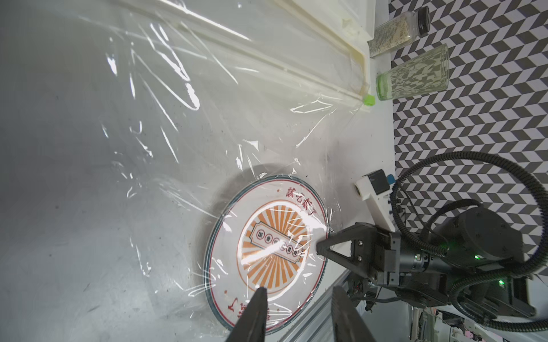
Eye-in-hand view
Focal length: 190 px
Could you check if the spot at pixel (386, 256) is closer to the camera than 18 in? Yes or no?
yes
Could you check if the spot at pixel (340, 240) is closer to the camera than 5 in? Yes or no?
no
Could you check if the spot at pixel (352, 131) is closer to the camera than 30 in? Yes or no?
yes
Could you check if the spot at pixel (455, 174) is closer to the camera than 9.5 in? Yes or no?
no
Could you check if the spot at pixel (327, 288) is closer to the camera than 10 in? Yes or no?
no
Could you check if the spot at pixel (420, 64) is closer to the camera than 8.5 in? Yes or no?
no
